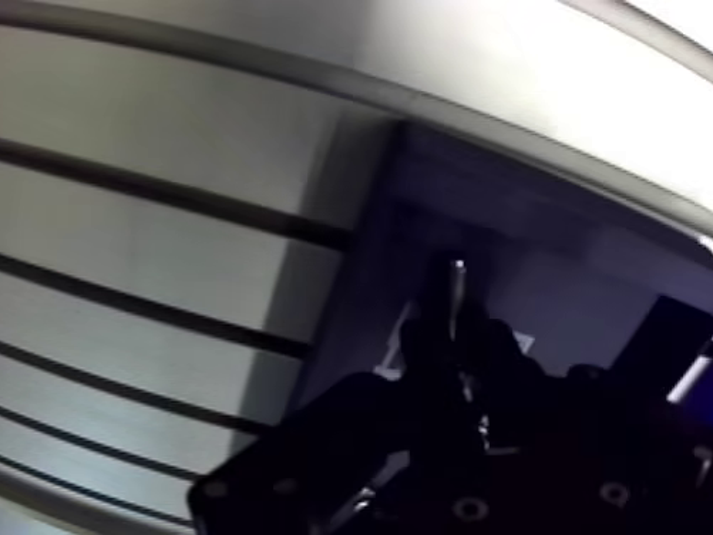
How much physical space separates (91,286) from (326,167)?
0.346 feet

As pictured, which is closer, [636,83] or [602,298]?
[636,83]

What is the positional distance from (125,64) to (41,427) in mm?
194

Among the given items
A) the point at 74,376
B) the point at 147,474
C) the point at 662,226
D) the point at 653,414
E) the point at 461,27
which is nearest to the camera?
the point at 653,414

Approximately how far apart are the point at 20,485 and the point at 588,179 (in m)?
0.34

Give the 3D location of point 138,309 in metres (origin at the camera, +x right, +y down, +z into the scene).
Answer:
(-0.084, 0.016, 0.198)

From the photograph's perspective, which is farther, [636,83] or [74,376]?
[74,376]

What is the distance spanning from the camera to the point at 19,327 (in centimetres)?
20.3

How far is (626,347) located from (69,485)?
0.30 m

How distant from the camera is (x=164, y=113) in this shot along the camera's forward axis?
0.16 meters

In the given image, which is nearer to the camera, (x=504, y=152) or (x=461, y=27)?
(x=461, y=27)

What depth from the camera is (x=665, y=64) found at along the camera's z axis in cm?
14.1

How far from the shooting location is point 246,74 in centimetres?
15.0

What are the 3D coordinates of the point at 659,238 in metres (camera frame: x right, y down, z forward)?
(0.091, -0.009, 0.146)

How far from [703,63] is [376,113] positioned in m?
0.11

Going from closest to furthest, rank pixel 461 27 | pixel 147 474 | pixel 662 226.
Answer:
pixel 461 27
pixel 662 226
pixel 147 474

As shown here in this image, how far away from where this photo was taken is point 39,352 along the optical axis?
21.0cm

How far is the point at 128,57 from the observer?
147 millimetres

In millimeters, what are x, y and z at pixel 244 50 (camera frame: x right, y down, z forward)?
(-33, -65, 151)

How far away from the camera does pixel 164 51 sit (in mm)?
148

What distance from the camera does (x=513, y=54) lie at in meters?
0.14

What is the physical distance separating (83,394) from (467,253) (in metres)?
0.18

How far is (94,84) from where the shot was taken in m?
0.15
